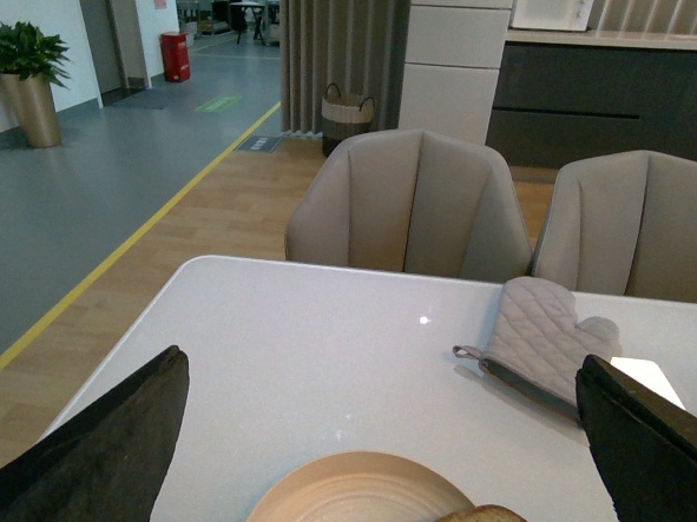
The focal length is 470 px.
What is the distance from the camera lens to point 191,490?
0.446 m

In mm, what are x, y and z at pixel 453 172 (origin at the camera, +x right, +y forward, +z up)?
(199, 900, 168)

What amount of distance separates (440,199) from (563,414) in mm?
489

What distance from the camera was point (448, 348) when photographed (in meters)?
0.637

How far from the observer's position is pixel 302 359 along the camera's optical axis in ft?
2.001

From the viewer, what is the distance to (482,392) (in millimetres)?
567

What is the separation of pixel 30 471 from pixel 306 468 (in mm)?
402

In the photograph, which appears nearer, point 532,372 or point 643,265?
point 532,372

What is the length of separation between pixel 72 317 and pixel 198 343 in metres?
1.467

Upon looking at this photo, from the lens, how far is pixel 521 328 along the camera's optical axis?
63.0 cm

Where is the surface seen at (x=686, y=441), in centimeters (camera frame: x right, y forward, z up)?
(5.3, 7.4, -2.8)

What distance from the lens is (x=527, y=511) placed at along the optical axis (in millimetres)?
439

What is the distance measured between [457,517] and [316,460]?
131 mm

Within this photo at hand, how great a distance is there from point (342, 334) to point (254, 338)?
12.2 centimetres

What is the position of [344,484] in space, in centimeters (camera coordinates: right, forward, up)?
(-0.3, 43.9, -21.1)

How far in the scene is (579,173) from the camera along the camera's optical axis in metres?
0.861

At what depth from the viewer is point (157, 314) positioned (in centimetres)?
68.5

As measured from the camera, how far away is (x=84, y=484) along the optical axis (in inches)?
2.54

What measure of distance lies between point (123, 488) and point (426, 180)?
0.886 m

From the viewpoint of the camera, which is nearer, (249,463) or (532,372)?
(249,463)

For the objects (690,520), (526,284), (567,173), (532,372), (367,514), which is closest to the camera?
(690,520)

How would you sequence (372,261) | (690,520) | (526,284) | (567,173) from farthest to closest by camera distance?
(372,261) > (567,173) > (526,284) > (690,520)

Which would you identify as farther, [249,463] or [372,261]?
[372,261]
